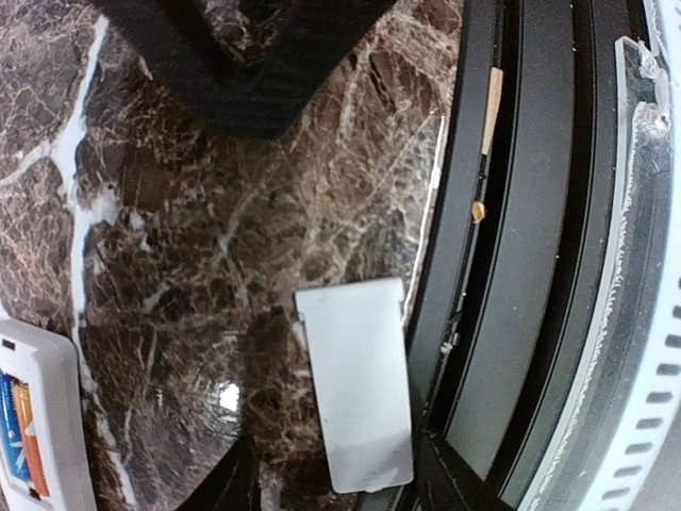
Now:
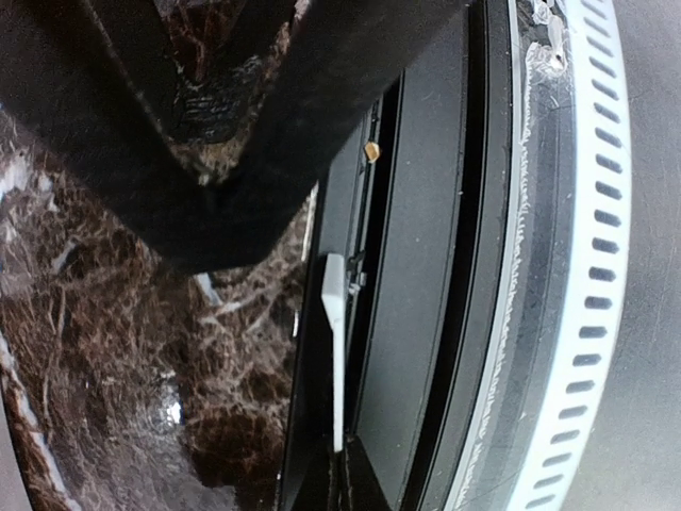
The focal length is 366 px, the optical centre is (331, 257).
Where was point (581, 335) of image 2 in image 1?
[648, 401]
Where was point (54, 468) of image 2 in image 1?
[128, 484]
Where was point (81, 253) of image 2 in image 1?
[176, 297]
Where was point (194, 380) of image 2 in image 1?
[283, 425]
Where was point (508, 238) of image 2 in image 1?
[597, 308]
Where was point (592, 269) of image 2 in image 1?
[668, 337]
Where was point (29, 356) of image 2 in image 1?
[113, 384]
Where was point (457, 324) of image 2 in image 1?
[537, 388]
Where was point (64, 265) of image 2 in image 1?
[157, 306]
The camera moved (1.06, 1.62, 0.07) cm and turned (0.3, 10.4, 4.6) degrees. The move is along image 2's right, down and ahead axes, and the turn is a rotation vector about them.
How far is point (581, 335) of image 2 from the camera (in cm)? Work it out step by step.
Match in image 1: (648, 401)
Lens distortion: too large to triangulate
Estimated depth: about 11.1 cm
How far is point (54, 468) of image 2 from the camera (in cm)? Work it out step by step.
Match in image 1: (128, 484)
Lens distortion: too large to triangulate
Estimated depth: about 8.2 cm
